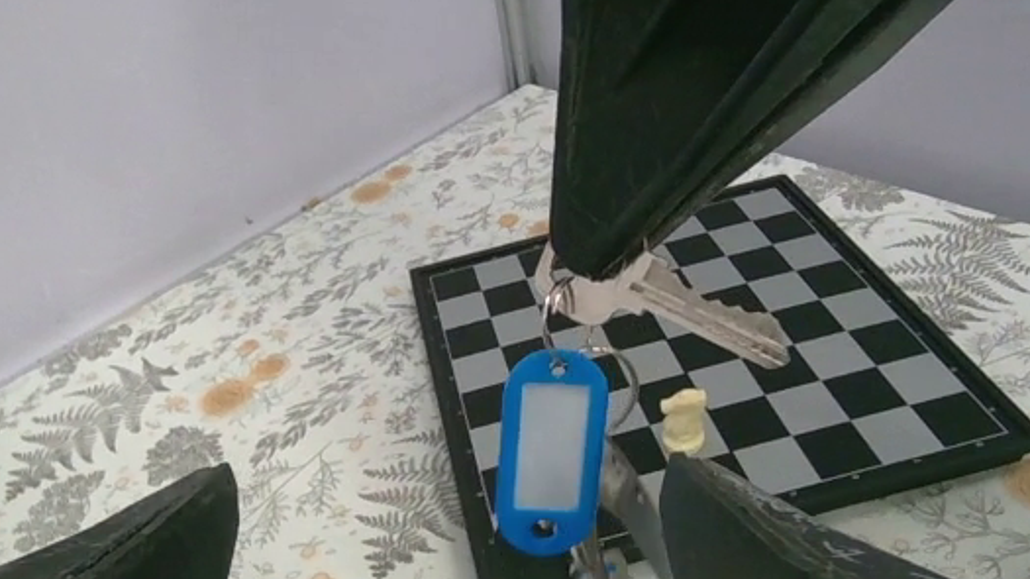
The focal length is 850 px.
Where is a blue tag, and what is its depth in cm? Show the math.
Position in the image: (556, 395)
Opposite edges: (543, 556), (559, 349)
Size in pixels = sqrt((559 - 543)**2 + (556 - 349)**2) = 208 px
Physical size ~ 4.5 cm
Distance = focal length * physical size / size in pixels = 850 * 4.5 / 208 = 18.4 cm
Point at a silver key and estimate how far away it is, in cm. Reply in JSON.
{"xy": [642, 291], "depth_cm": 16.5}
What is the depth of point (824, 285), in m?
0.578
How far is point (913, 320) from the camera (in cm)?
53.7
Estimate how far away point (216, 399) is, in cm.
64.5
